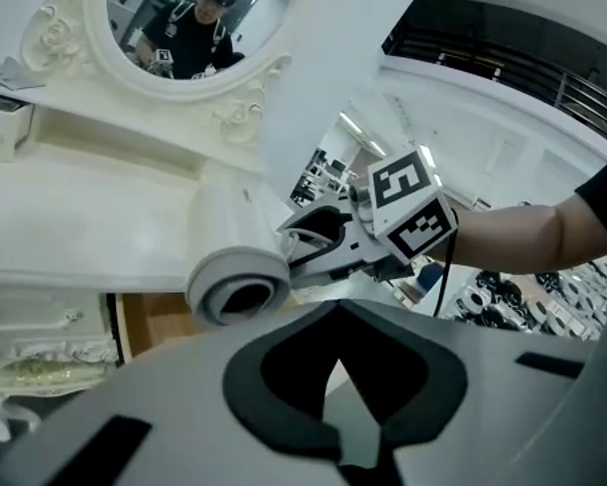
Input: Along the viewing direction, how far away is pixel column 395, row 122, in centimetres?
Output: 343.8 cm
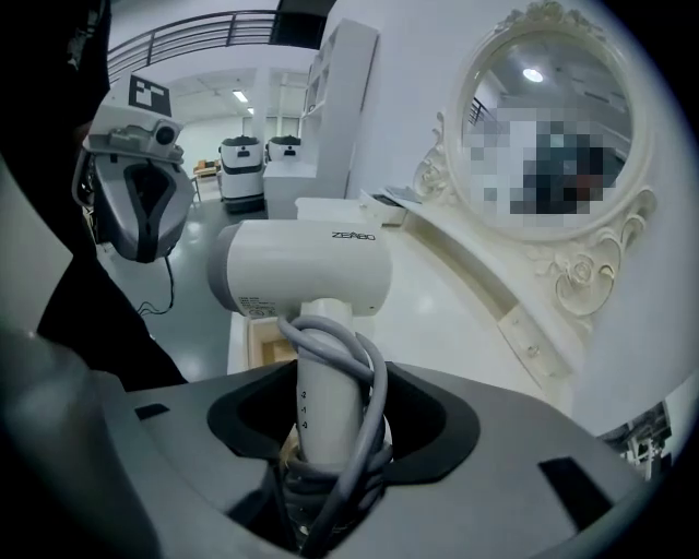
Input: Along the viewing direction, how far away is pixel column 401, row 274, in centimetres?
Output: 34.7 cm
